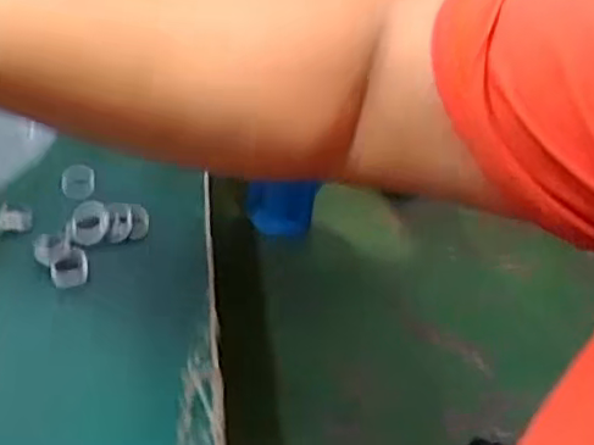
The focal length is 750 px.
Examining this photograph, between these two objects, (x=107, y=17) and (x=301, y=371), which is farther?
(x=301, y=371)

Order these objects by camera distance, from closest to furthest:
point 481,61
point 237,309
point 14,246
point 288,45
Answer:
point 481,61 → point 288,45 → point 14,246 → point 237,309

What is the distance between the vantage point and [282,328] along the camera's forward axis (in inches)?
30.60

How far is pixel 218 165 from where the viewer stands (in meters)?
0.322

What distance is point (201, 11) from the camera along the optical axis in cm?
28.2

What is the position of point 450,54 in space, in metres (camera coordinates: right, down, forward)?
(0.053, -0.058, 0.266)

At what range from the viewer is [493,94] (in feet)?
0.823

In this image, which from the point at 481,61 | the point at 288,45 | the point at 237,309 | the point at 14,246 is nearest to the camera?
the point at 481,61

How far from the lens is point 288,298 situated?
2.538ft

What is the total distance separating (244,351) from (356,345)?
0.123 metres

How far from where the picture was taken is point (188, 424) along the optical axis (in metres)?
0.358

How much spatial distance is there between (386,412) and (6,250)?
0.501 m

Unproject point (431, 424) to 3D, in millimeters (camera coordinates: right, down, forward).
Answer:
(144, 219, 824)

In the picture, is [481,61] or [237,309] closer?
[481,61]

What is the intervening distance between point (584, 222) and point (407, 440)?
58.2cm

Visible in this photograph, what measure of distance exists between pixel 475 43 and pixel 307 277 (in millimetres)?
527

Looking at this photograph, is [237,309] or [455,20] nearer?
[455,20]

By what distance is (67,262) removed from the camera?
41.7cm

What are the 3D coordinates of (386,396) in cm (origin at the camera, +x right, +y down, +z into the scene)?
(9.4, 18.7, 81.3)

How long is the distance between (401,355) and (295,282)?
14.7 cm

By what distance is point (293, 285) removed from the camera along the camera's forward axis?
771 mm

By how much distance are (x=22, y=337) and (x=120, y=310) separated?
61mm

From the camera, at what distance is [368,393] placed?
809mm
